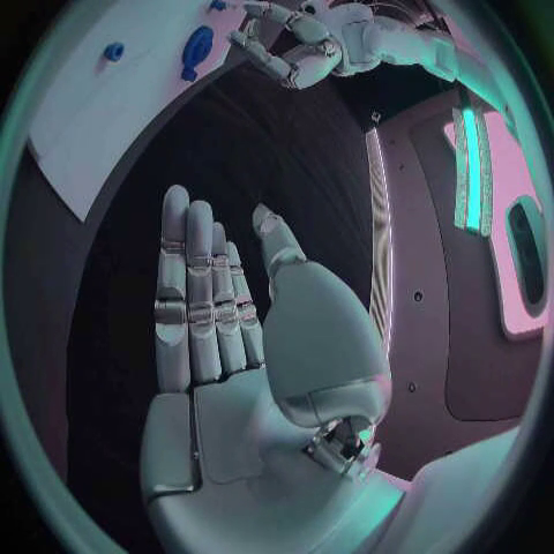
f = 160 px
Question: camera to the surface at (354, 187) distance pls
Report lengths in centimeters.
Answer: 155.1 centimeters

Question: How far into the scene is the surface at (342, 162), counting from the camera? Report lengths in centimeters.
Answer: 140.3 centimeters

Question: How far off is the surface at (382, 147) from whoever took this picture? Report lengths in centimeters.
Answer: 186.7 centimeters

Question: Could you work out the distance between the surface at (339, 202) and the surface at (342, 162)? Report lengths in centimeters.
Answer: 47.1 centimeters

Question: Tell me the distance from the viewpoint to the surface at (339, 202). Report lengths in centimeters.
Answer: 129.4 centimeters

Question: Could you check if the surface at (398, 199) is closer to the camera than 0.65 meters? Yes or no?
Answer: no

